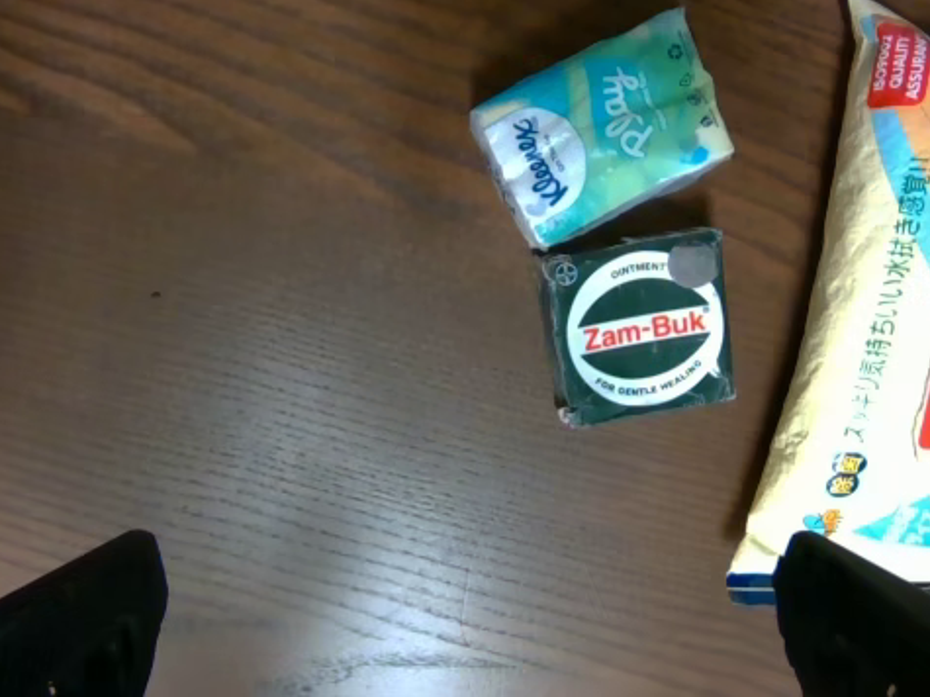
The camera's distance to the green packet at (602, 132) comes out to 0.203m.
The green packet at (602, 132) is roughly 0.051m across.
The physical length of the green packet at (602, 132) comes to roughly 0.076m.
